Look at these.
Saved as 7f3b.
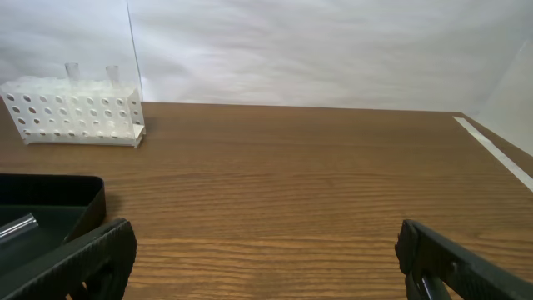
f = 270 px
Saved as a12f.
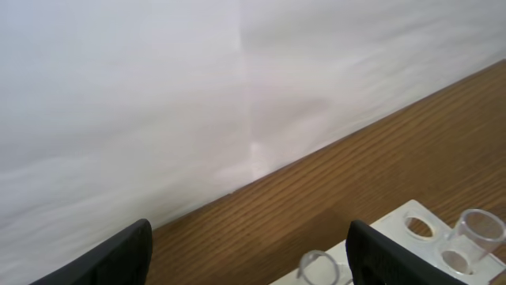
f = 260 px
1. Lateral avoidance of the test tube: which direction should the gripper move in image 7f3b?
right
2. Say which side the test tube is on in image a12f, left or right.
right
